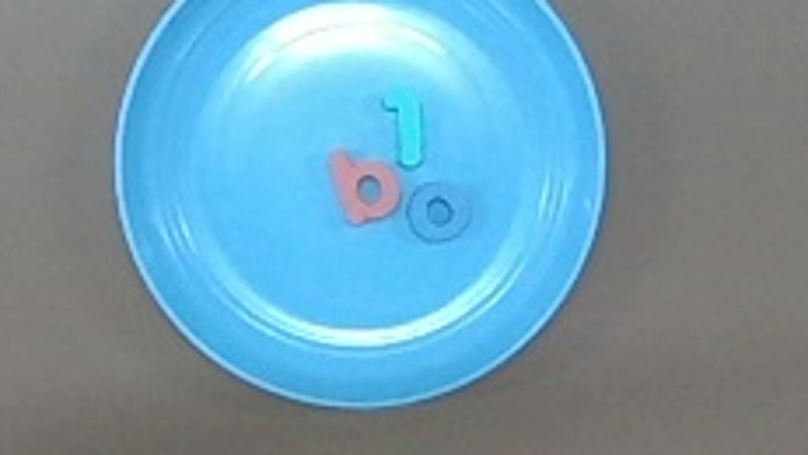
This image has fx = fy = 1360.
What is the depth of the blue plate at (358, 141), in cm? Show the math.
True span: about 19.7 cm
Edge pixels: (117, 164), (603, 164)
Span in the image = 603 - 117 = 486 px
Depth = focal length * true span / span in the image = 1360 * 19.7 / 486 = 55.1 cm
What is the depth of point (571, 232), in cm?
55.6
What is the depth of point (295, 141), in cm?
56.3
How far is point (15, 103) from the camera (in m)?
0.568
